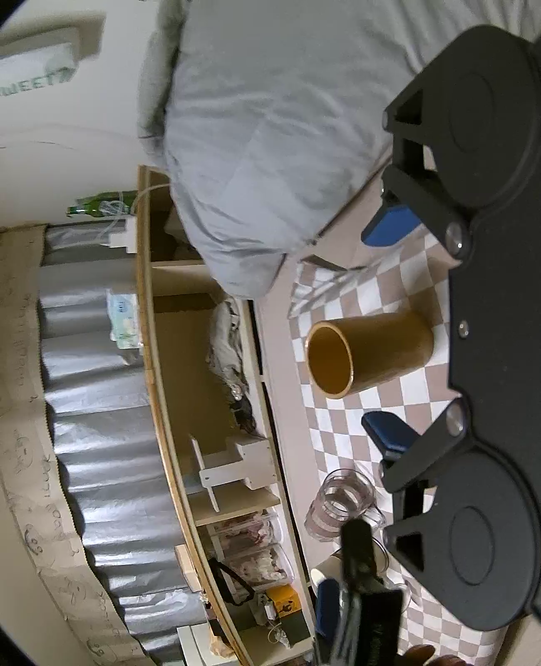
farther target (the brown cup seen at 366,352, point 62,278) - point 62,278
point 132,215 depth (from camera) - 80 cm
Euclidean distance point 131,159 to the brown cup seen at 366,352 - 91 cm
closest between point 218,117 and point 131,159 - point 218,117
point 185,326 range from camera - 102 cm
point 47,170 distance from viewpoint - 64 cm
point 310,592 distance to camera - 73 cm
